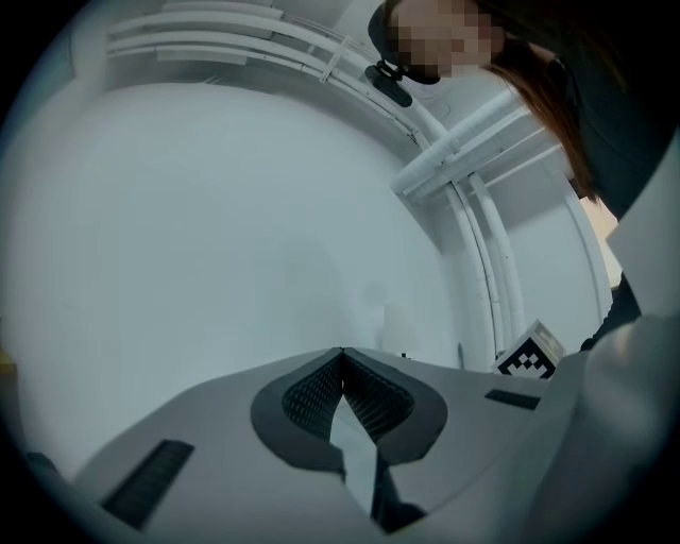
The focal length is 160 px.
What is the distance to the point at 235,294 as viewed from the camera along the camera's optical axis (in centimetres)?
42.7

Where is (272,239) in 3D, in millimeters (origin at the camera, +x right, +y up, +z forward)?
(-236, 111, 532)

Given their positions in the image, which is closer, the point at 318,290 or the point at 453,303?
the point at 318,290

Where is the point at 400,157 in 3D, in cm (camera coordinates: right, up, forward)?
(60.6, 114.9, 136.8)

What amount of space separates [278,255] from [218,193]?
12.81 inches

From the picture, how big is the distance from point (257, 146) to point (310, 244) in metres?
0.559

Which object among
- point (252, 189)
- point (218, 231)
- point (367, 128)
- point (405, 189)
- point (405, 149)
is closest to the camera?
point (218, 231)

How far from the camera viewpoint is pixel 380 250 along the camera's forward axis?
2.641 ft

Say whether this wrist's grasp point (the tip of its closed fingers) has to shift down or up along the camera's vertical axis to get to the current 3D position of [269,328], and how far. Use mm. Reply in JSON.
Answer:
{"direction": "down", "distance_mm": 123}

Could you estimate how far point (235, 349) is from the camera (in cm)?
38.4

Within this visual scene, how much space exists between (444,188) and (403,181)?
342 millimetres

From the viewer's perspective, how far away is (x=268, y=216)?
0.544 m

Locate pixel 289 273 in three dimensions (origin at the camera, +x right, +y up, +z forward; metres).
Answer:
(-0.172, -0.008, 0.532)

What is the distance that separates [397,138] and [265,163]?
1644mm

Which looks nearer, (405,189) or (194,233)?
(194,233)

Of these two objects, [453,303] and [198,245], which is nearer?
[198,245]

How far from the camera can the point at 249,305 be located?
439 mm

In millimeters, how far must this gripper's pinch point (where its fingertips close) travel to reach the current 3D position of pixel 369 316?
573

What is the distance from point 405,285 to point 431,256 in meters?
0.456

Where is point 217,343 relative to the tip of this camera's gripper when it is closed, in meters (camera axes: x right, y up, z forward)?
(-0.352, -0.150, 0.253)

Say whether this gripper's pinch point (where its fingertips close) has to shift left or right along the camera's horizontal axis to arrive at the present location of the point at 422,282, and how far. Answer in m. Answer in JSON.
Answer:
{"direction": "right", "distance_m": 0.504}

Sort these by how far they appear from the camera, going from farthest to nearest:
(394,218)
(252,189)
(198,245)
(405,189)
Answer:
(405,189)
(394,218)
(252,189)
(198,245)

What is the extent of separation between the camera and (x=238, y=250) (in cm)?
46.3

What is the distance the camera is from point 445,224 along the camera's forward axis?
124.1 centimetres

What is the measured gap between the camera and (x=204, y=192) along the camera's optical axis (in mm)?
435

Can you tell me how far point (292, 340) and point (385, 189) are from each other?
1049 mm

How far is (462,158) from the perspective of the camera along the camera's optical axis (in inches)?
30.62
